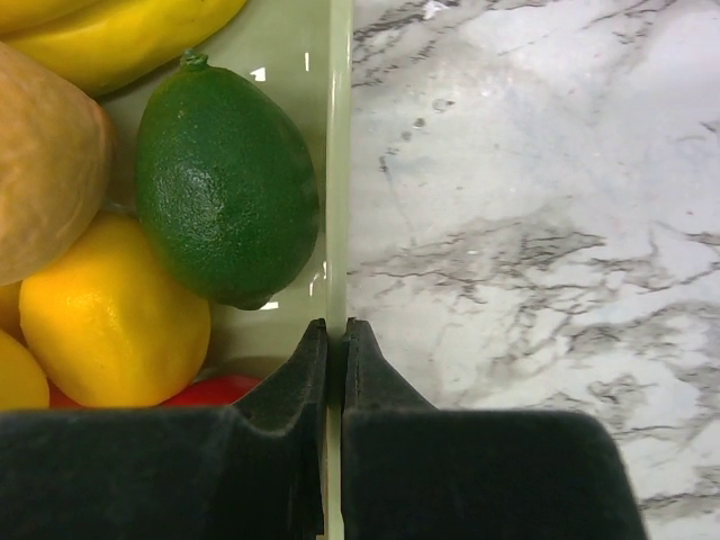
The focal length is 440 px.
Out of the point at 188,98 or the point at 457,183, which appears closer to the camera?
the point at 188,98

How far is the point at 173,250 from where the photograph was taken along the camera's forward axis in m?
0.140

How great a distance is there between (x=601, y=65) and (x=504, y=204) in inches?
2.72

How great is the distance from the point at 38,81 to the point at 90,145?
0.83 inches

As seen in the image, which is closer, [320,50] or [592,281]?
[320,50]

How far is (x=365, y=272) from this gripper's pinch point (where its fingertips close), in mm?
69

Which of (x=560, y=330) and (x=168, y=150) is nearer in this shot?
(x=168, y=150)

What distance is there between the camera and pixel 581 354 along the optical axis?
0.228 meters

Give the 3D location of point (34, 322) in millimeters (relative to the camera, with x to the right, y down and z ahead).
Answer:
(-115, 17, 152)

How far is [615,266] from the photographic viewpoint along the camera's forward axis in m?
0.213

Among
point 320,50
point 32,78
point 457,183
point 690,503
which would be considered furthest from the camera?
point 690,503

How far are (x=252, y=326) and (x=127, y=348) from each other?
0.061 metres

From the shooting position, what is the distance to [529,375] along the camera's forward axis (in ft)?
0.759

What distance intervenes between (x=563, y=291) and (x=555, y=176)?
5.7cm

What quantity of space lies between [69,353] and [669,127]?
259mm

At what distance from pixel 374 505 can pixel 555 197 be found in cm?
20.1

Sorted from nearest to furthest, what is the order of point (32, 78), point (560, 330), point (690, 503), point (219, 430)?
1. point (219, 430)
2. point (32, 78)
3. point (560, 330)
4. point (690, 503)

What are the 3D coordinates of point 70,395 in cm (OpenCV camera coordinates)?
(-10.9, 4.6, 16.2)

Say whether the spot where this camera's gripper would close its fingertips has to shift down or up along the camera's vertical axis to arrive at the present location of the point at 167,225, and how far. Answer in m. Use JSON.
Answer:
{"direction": "up", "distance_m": 0.034}

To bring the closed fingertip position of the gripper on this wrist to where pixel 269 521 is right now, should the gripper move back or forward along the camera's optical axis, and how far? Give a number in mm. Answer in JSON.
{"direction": "back", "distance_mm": 98}

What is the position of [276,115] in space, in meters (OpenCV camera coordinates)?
(-0.029, -0.053, 0.148)

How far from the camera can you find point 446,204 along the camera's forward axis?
8.02 inches

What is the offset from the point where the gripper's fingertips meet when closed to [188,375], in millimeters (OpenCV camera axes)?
(-65, 22, 29)

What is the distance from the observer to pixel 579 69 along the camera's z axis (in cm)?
18.6

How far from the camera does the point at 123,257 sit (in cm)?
15.6

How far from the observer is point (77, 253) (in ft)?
0.497

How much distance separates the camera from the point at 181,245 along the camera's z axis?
139 millimetres
